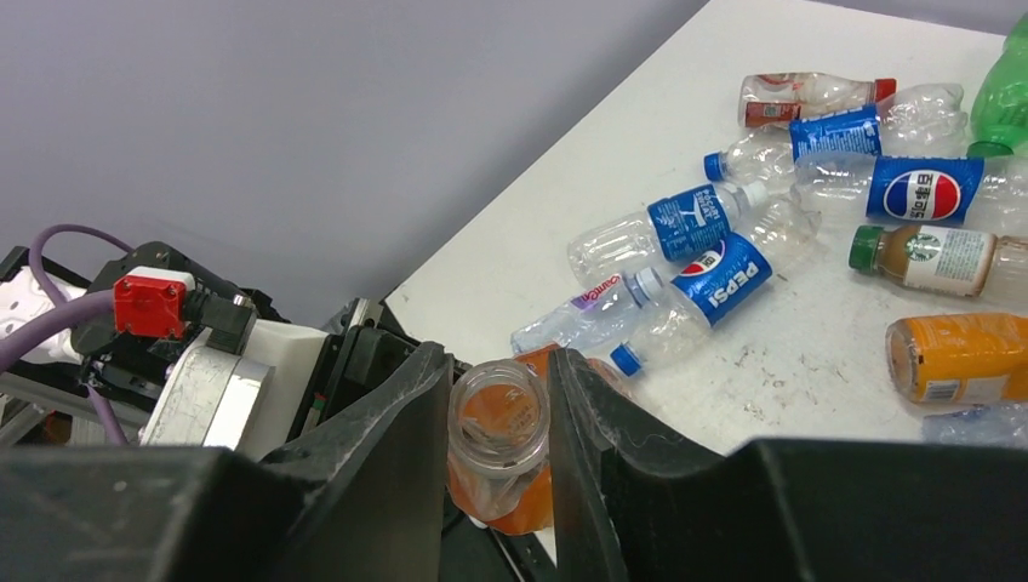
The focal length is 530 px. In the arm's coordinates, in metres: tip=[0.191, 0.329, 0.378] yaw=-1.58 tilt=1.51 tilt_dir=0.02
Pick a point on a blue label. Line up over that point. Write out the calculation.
Blue label: pixel (730, 269)
Spot straight below the gripper: (514, 368)
Gap right in the picture ~ 0.071 m
Gap up in the picture ~ 0.229 m
Picture right, in the arm's axes = (cos(yaw), sin(yaw)) = (cos(-1.58), sin(-1.58)) = (-0.009, -1.000)
Picture up, in the arm's axes = (-sin(yaw), cos(yaw)) = (1.000, -0.009)
Move = gap right * picture right + gap up * picture up = 0.071 * (-0.009, -1.000) + 0.229 * (1.000, -0.009) = (0.228, -0.073) m
Target = tip + move = (0.191, 0.329) + (0.228, -0.073) = (0.419, 0.256) m
Length of the move = sqrt(0.228**2 + (-0.073)**2) = 0.239 m
Lined up before moving (within 0.02 m)? 0.239 >= 0.02, so no
